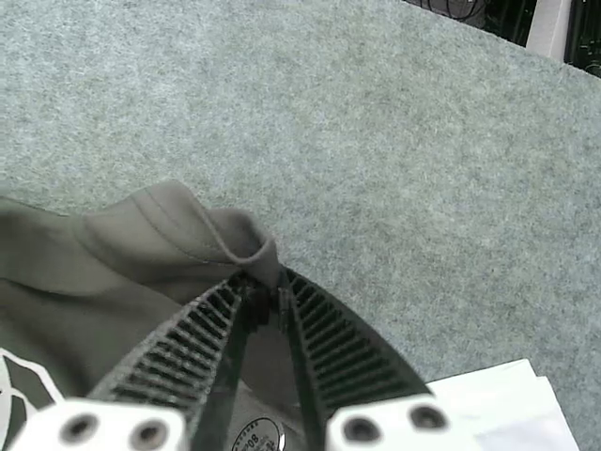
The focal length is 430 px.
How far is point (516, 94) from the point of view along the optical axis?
27.2 cm

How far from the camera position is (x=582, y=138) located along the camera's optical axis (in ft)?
0.88

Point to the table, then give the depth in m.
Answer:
(376,142), 0.259 m

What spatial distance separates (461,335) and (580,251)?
0.09 metres

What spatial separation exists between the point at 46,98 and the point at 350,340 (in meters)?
0.24

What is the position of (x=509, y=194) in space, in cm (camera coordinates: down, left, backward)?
(-1.5, -12.9, -25.9)

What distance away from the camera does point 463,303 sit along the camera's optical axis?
24.3 centimetres

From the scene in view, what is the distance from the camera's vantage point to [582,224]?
0.26m

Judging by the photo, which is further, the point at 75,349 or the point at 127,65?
the point at 127,65

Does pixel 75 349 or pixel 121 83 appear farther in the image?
pixel 121 83

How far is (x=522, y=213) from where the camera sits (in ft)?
0.84

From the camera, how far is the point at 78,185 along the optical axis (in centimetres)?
23.9

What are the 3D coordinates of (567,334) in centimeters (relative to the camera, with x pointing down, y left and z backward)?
(6.6, -15.6, -24.4)

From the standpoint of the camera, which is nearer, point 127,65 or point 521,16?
point 127,65

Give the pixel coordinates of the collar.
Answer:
(187, 221)

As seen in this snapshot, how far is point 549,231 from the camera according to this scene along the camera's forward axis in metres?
0.26

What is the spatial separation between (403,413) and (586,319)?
0.742ft

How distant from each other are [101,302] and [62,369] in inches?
1.41

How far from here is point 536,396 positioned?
0.749 ft
